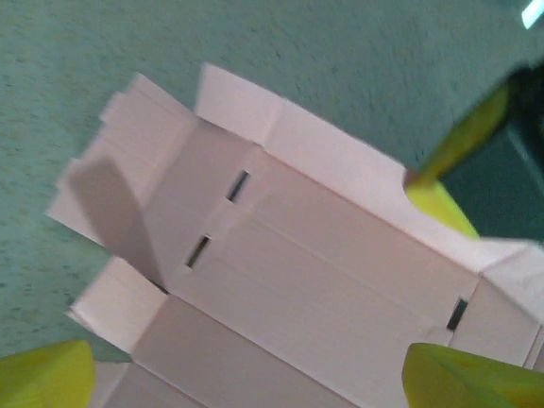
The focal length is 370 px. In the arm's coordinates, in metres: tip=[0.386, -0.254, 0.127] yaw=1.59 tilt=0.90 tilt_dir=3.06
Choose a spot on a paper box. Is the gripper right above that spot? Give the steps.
Paper box: at (267, 290)
Going straight down, the gripper lands at: (220, 376)
Error right in the image ~ 0.024 m
Error up in the image ~ 0.045 m
Image right, in the arm's axes = (cos(yaw), sin(yaw)) = (cos(1.59), sin(1.59)) = (-0.019, 1.000)
Image up, in the arm's axes = (-sin(yaw), cos(yaw)) = (-1.000, -0.019)
Move = error right * image right + error up * image up = 0.024 * (-0.019, 1.000) + 0.045 * (-1.000, -0.019) = (-0.045, 0.023) m
New position = tip + move = (0.386, -0.254) + (-0.045, 0.023) = (0.341, -0.231) m
Distance to move = sqrt((-0.045)**2 + 0.023**2) = 0.051 m
Lined up (within 0.02 m)? 0.051 >= 0.02, so no
